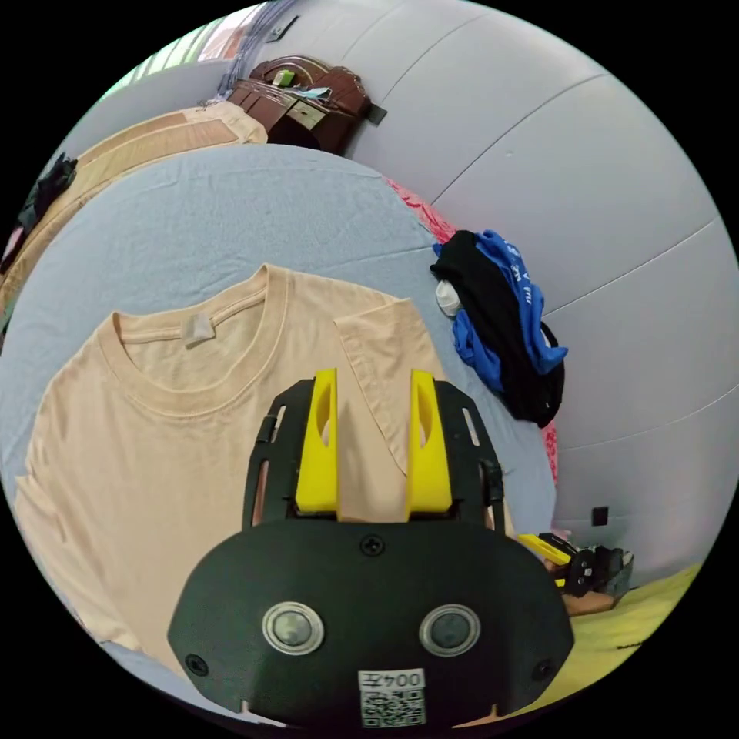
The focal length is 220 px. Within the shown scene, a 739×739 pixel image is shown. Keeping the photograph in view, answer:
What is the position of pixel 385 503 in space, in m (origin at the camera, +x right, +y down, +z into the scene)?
(0.016, 0.161, 0.249)

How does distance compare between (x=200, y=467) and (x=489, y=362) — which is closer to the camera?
(x=200, y=467)

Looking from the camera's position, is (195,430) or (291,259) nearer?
(195,430)

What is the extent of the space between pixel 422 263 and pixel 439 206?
586 millimetres

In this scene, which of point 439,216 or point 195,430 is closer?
point 195,430

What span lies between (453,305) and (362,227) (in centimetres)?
25.2

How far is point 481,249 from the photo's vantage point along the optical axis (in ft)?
1.50

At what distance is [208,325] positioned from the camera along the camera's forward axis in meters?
0.20

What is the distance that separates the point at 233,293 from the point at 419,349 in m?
0.28

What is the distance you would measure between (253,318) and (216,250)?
140 mm

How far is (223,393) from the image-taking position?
0.20 meters

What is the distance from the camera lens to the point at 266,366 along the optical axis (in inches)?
8.87

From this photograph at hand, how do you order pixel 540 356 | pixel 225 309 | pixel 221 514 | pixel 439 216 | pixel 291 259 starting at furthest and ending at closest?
pixel 439 216 → pixel 540 356 → pixel 291 259 → pixel 225 309 → pixel 221 514

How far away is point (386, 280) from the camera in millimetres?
375

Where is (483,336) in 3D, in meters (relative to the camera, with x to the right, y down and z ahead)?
(0.220, -0.081, 0.396)

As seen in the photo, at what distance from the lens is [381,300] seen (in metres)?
0.34

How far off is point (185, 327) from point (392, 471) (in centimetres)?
30.6

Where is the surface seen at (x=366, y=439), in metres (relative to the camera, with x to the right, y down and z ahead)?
(-0.008, 0.078, 0.259)

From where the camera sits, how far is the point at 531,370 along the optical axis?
40.7 cm

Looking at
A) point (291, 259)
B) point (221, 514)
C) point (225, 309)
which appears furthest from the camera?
point (291, 259)

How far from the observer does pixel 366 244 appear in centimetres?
38.0

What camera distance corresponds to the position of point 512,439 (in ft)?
1.47

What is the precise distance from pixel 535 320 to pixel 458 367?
216 millimetres
